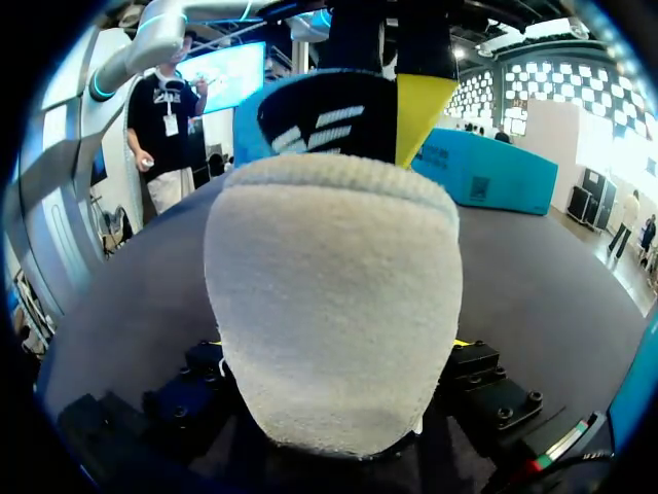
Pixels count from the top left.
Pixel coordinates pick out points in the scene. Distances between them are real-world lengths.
<question>How far off is the spot at (212, 115) from the spot at (183, 265)? Answer in a sentence.</question>
<answer>The spot at (183, 265) and the spot at (212, 115) sit about 404.5 centimetres from each other.</answer>
<question>Work out how far the spot at (176, 358) is from the spot at (173, 329). Answer in a sentence.</question>
<answer>The spot at (173, 329) lies at a distance from the spot at (176, 358) of about 3.1 centimetres.</answer>
<question>Can you estimate how far the spot at (460, 354) is from the spot at (218, 252)? Answer in a sentence.</question>
<answer>The distance separating the spot at (218, 252) and the spot at (460, 354) is roughly 8.5 centimetres.</answer>
<question>Work out whether the spot at (176, 358) or the spot at (460, 354) is the more distant one. Answer in a sentence.</question>
<answer>Comparing the spot at (176, 358) with the spot at (460, 354), the object at greater depth is the spot at (176, 358).</answer>
<question>what is distance of the spot at (218, 252) to the camera
Answer in a sentence.</question>
<answer>The spot at (218, 252) sits 4.3 centimetres from the camera.</answer>
<question>In this picture, how far from the camera is the spot at (173, 329)? Answer in a sentence.</question>
<answer>The z-distance from the camera to the spot at (173, 329) is 13.1 centimetres.</answer>
<question>More than 110 centimetres between the camera and the spot at (212, 115)? Write 1 for yes and 0 for no.</question>
<answer>1</answer>
